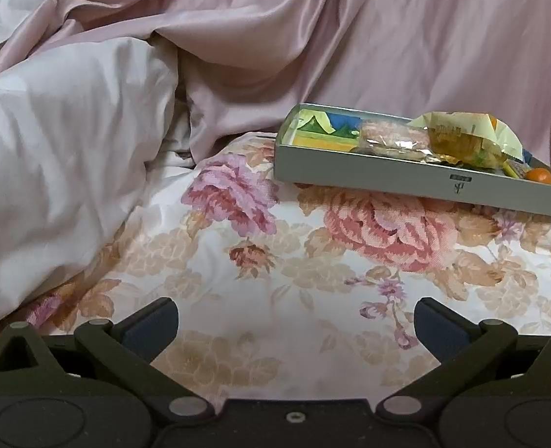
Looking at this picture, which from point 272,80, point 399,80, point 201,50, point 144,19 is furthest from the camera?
point 399,80

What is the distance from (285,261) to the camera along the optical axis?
0.344 meters

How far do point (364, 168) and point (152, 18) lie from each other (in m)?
0.291

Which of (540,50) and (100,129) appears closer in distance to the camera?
(100,129)

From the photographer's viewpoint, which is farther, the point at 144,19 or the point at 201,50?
the point at 201,50

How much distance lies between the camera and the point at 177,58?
0.411 m

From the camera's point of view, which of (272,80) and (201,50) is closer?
(201,50)

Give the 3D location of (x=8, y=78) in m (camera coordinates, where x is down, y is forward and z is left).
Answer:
(-0.107, 0.204, 0.203)

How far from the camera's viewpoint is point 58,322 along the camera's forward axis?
0.771 feet

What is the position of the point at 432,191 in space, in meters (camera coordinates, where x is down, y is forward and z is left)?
(-0.031, 0.333, -0.153)

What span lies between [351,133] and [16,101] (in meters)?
0.451

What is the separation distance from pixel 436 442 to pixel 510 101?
0.775 meters

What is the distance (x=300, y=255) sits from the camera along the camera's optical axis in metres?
0.356

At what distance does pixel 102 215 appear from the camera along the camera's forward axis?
28.6cm

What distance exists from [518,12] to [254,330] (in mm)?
717

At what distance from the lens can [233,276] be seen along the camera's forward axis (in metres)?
0.315

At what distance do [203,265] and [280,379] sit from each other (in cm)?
13.9

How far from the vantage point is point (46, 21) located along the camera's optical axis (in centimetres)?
34.5

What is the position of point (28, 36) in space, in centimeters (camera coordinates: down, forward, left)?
(-21.7, 31.9, 29.9)

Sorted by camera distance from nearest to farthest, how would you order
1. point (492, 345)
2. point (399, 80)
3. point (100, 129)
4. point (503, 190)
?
point (492, 345)
point (100, 129)
point (503, 190)
point (399, 80)

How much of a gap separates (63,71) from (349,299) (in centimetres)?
30.6

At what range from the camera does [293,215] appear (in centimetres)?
38.6

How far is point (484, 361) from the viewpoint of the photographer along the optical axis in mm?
70
